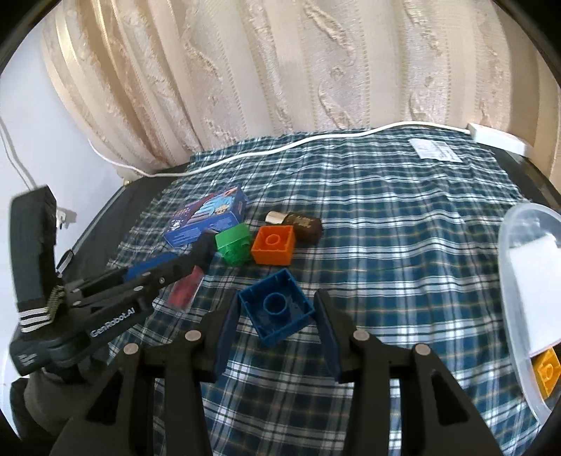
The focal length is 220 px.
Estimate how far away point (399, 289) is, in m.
0.14
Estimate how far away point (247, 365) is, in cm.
13.8
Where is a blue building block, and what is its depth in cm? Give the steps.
Position in the image: (276, 311)
Endpoints: (260, 280), (293, 334)
Size in the image = √((293 - 260)² + (334 - 280)²) = 63 px
Real size ≈ 3.5 cm
Depth = focal length · real size / size in the image = 220 · 3.5 / 63 = 12.2 cm
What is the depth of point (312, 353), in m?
0.13
